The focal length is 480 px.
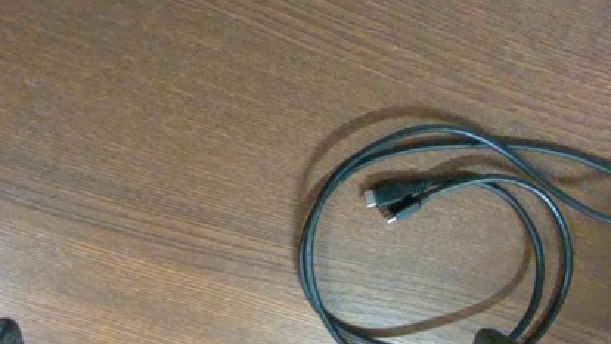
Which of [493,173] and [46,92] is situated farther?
[493,173]

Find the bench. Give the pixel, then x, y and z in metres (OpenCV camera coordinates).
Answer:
(78,92), at (-0.155, -0.055, 0.314)

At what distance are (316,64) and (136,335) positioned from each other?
234 millimetres

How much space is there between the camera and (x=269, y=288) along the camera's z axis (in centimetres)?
34.9

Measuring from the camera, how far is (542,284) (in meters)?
0.384

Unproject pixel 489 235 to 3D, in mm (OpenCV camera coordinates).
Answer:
(137, 48, 375)

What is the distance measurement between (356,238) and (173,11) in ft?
0.677

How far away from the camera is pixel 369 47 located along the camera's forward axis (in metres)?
0.347

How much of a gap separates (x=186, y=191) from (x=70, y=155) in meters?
0.084

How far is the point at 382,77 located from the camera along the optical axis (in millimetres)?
351

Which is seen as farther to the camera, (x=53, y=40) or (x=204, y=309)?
(x=204, y=309)

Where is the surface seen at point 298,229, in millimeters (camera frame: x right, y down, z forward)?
(-6, 42, 349)

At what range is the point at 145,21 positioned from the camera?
31.8cm

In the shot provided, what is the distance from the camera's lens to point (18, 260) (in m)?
0.316

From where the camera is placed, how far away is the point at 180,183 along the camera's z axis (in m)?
0.331

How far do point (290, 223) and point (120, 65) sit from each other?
0.532 feet

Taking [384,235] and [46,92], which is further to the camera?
[384,235]

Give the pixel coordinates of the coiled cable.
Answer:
(433, 262)

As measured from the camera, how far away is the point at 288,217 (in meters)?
0.347
